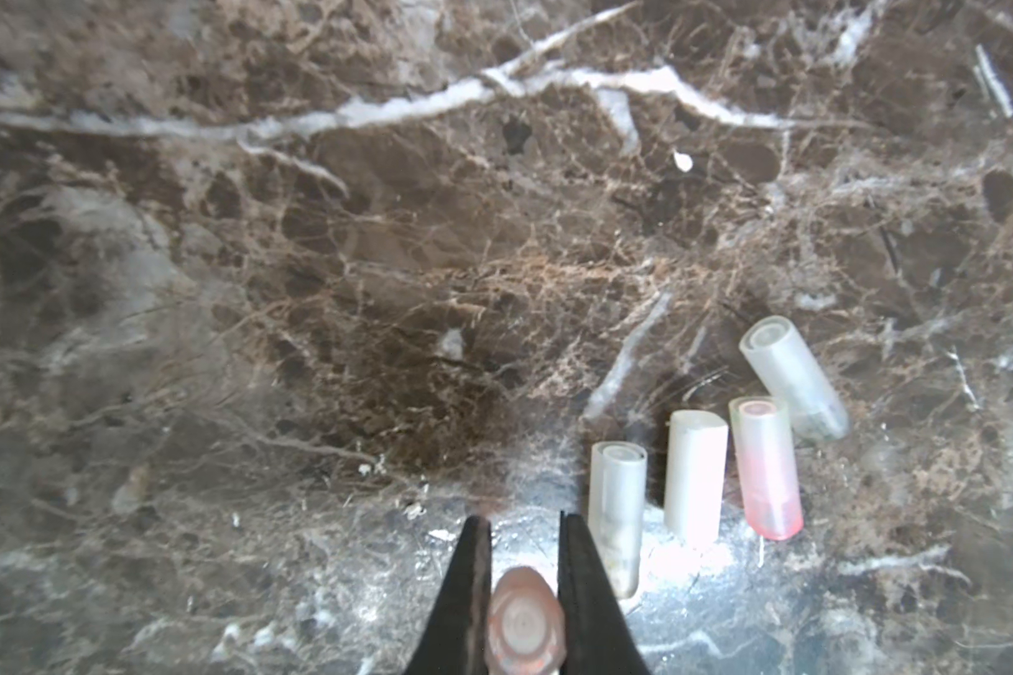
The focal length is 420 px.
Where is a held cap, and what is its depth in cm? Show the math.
Pixel: (522, 622)
Edges: (488, 620), (564, 620)
Size in the image = 564 - 488 = 76 px
Real size ≈ 1.2 cm
Distance = focal length · real size / size in the image = 420 · 1.2 / 76 = 6.6 cm
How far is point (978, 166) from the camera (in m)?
0.142
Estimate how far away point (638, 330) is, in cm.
12.3
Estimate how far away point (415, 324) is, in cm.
11.1
